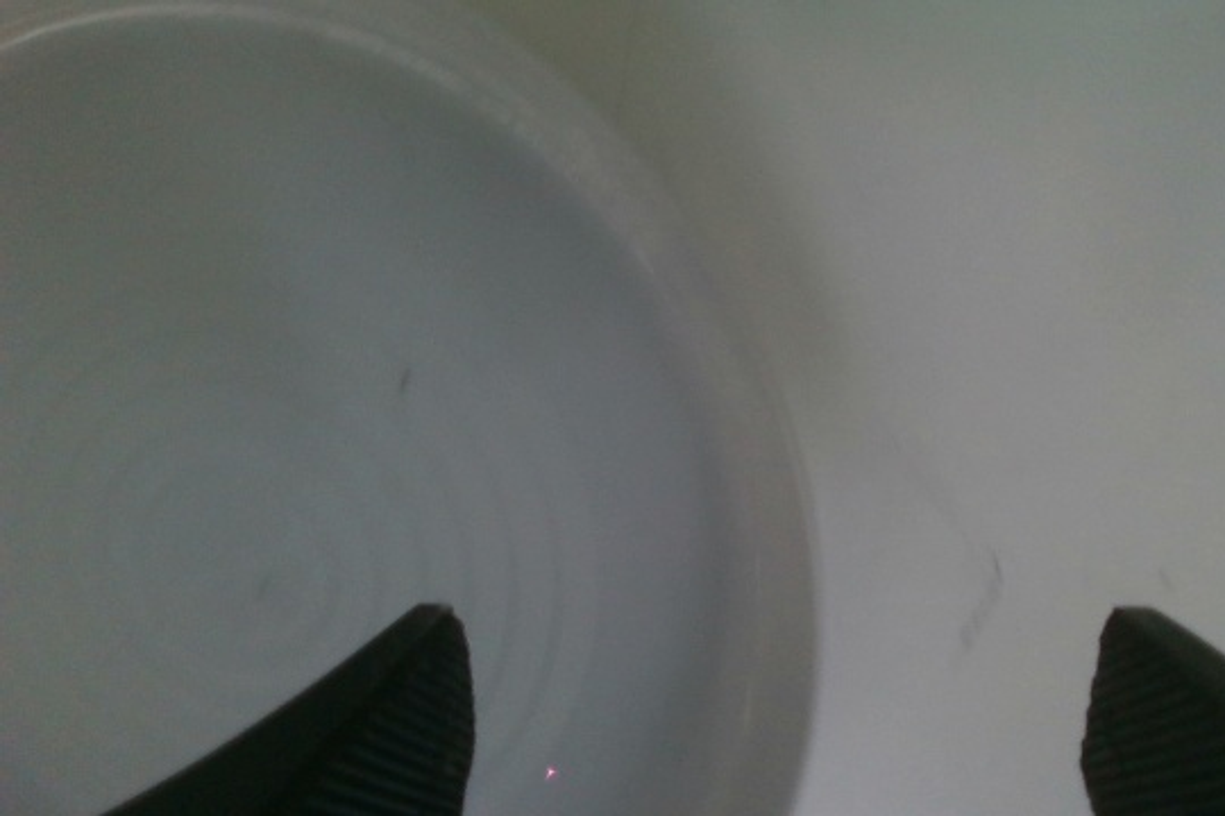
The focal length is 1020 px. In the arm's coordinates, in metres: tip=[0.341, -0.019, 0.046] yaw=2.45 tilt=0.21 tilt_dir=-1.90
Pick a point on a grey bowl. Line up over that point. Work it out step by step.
Grey bowl: pixel (298, 409)
Where the gripper would land: (781, 585)
Error right in the picture: about -0.075 m
Error up in the picture: about 0.026 m
Picture right, in the arm's axes = (cos(yaw), sin(yaw)) = (cos(2.45), sin(2.45)) = (-0.770, 0.638)
Picture up, in the arm's axes = (-sin(yaw), cos(yaw)) = (-0.638, -0.770)
Move = error right * picture right + error up * picture up = -0.075 * (-0.770, 0.638) + 0.026 * (-0.638, -0.770) = (0.041, -0.068) m
New position = tip + move = (0.341, -0.019) + (0.041, -0.068) = (0.382, -0.087) m
Length of the move = sqrt(0.041^2 + (-0.068)^2) = 0.079 m
Lined up to begin with (within 0.02 m)? 0.079 >= 0.02, so no
